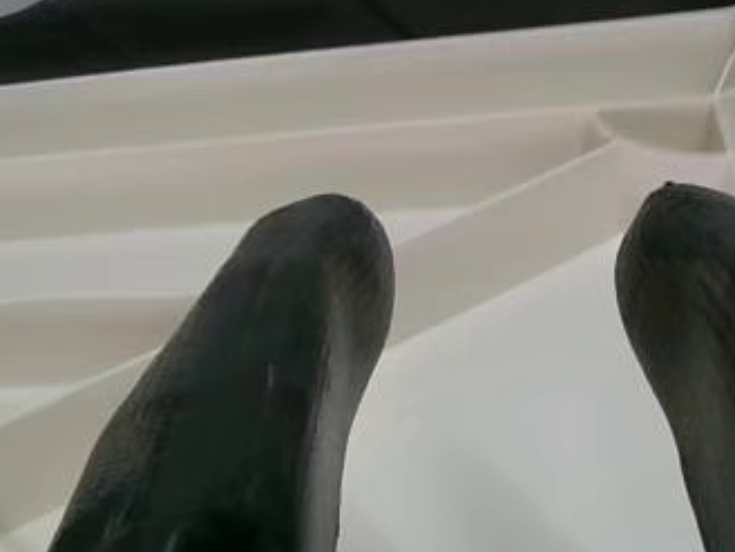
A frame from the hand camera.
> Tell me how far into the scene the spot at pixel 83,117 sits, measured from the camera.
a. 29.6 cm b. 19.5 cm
a.
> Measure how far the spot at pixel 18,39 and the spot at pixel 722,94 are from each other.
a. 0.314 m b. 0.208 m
a.
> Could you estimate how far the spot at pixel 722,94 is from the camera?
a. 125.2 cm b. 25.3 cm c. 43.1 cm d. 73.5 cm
b.
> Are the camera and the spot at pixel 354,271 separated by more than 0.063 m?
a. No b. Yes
b.
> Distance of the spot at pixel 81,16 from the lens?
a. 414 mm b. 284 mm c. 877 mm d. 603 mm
a.
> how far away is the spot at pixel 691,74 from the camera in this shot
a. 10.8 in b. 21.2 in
a.
